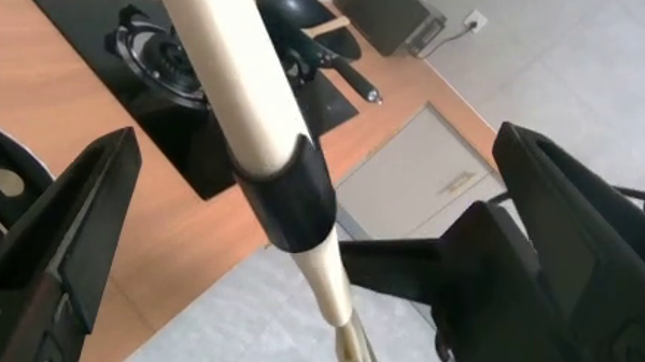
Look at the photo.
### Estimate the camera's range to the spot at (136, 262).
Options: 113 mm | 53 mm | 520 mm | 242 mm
520 mm

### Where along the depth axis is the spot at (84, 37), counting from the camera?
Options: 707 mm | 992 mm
707 mm

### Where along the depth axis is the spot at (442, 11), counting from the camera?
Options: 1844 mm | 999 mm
1844 mm

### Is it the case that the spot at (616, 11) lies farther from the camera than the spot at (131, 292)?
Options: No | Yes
Yes

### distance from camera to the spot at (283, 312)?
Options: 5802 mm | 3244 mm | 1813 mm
1813 mm

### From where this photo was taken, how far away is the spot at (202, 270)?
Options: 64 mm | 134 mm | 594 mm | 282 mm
594 mm

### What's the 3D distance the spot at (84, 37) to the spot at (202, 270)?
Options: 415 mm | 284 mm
415 mm

